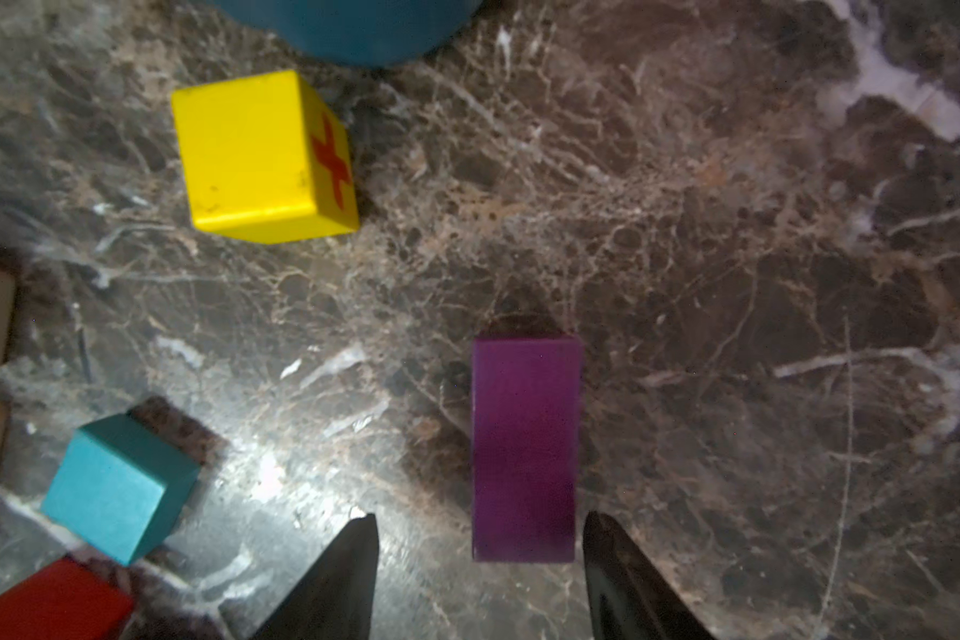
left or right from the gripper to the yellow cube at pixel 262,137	left
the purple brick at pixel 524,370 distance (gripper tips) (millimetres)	43
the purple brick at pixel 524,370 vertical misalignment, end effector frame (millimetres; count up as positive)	36
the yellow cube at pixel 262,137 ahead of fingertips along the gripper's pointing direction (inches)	1.0
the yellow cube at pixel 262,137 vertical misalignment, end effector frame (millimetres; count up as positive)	88
